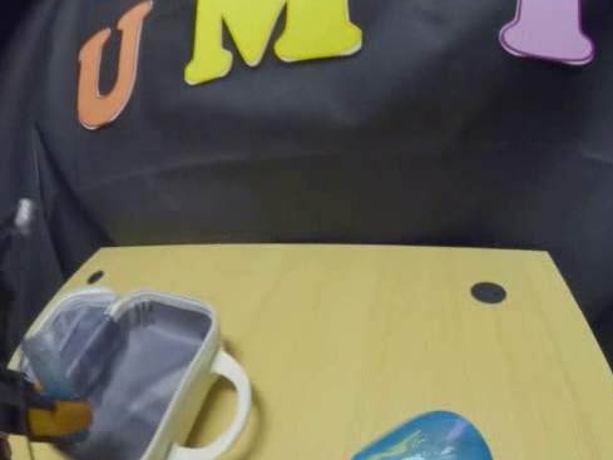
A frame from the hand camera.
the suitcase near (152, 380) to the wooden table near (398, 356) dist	31.9cm.
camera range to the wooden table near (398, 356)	44.0cm.
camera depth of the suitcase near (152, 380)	45.1cm.
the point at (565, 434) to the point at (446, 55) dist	58.9cm.
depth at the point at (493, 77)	51.1cm.
